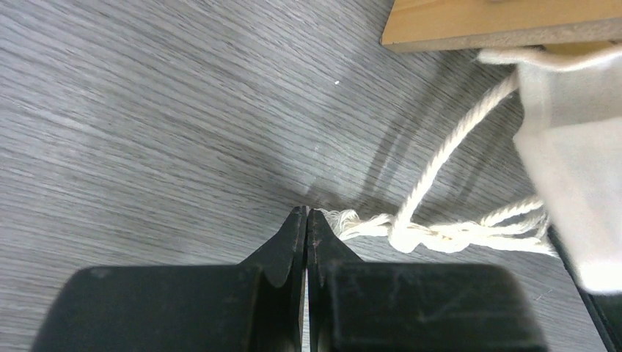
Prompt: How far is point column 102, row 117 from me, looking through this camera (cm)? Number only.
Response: 12.0

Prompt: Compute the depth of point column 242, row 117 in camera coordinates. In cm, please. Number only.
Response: 13.4

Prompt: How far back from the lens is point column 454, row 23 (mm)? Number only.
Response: 98

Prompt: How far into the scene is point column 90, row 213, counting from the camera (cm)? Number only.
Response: 12.9

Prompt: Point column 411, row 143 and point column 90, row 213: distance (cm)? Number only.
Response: 14.9

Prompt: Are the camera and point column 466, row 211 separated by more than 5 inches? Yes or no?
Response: yes

